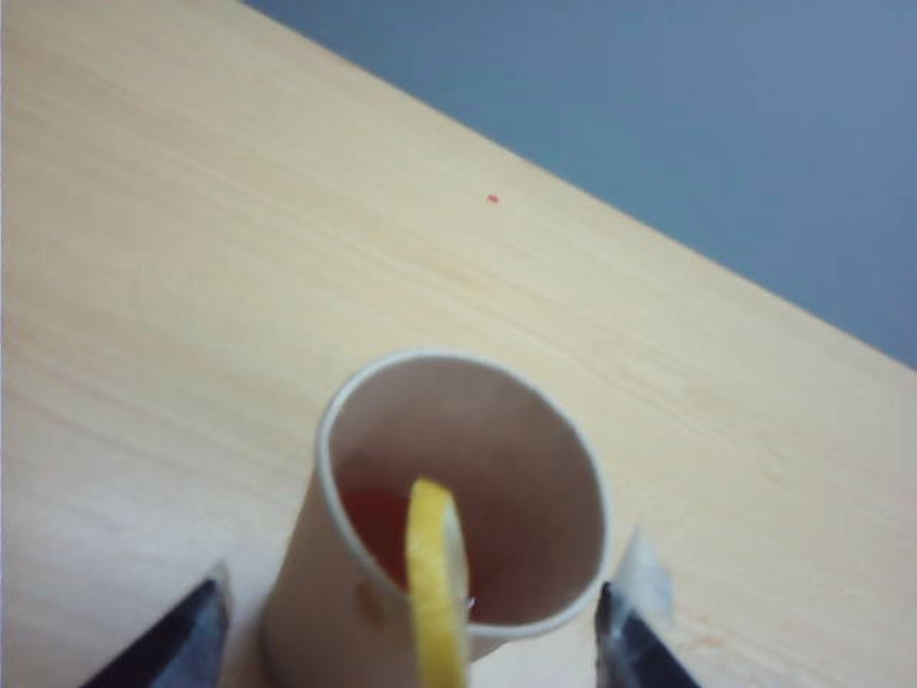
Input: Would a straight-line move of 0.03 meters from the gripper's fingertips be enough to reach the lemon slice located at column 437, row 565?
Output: Yes
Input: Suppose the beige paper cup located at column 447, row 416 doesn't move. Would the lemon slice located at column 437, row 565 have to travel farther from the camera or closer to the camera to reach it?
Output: farther
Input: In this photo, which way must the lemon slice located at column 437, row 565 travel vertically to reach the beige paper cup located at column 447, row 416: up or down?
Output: up
